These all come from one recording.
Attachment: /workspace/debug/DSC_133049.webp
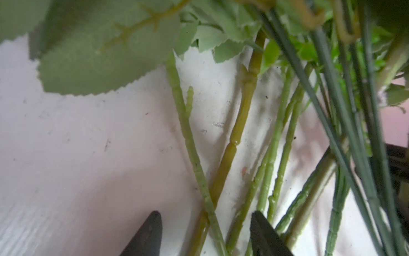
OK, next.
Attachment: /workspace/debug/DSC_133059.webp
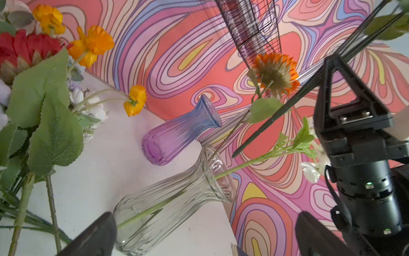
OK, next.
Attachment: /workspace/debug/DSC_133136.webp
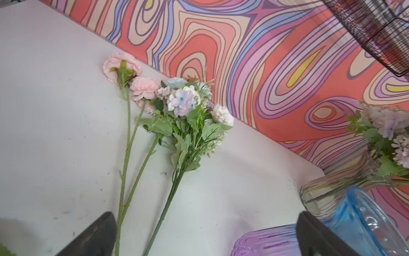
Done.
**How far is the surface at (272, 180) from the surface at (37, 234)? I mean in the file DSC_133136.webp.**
~51.5 cm

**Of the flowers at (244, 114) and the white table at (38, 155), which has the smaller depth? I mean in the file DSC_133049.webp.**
The white table

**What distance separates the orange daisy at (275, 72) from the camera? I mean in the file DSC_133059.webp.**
~38.4 cm

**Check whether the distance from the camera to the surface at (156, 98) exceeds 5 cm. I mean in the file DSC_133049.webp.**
Yes

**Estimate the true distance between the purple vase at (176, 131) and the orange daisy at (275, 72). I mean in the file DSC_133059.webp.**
~28.1 cm

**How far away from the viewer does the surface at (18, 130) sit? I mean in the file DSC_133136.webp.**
~25.8 cm

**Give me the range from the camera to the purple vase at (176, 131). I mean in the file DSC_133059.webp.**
~50.8 cm

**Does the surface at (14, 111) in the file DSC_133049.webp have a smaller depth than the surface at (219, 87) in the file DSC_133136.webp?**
Yes

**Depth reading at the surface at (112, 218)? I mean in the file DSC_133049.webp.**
~9.3 cm

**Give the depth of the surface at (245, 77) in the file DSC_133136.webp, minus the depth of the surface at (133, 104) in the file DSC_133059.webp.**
19.0 cm

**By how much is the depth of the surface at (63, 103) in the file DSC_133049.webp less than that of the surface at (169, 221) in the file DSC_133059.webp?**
24.6 cm

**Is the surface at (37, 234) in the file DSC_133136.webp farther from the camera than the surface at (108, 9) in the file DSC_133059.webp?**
No

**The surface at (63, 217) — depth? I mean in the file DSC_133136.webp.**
~23.6 cm

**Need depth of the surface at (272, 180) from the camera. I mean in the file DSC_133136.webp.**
~55.3 cm

